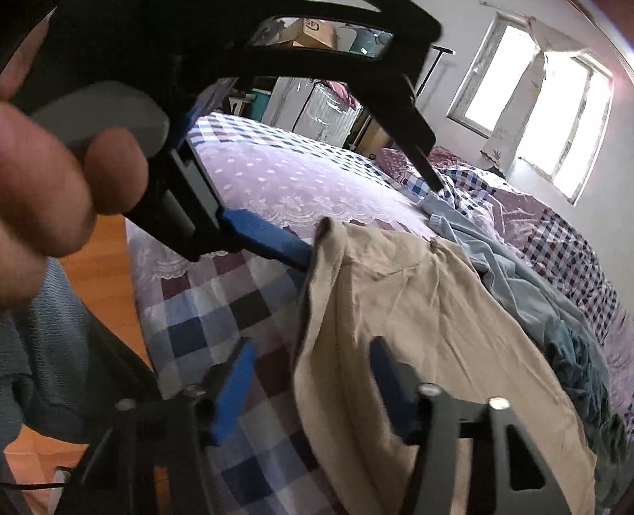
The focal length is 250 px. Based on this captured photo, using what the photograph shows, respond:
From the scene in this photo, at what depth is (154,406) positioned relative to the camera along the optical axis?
59 millimetres

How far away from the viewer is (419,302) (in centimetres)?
19.9

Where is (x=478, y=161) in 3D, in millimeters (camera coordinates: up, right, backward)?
(562, 907, -1126)

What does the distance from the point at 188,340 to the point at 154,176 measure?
10.4cm

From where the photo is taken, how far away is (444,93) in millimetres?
1234

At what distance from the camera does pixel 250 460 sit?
0.097 metres

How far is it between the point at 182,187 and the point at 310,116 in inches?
47.06

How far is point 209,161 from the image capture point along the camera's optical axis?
0.288m

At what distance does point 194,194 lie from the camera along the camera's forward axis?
3.97 inches

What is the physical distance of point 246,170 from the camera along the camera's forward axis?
0.282 metres

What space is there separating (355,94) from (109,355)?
0.975 feet

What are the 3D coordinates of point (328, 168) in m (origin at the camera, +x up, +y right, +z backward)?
(0.159, 0.021, -0.426)

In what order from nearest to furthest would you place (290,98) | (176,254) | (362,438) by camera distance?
(362,438) < (176,254) < (290,98)

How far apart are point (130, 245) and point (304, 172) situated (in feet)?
0.780

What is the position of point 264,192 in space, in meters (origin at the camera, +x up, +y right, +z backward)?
(0.067, -0.054, -0.249)

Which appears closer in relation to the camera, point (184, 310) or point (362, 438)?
point (362, 438)

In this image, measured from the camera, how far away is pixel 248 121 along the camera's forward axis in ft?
1.815

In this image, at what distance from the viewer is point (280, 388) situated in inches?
5.07

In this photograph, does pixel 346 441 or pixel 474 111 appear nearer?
pixel 346 441

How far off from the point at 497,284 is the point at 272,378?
44.4cm

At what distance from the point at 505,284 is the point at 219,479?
1.666 feet

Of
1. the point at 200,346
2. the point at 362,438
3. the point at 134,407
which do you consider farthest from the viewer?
the point at 200,346
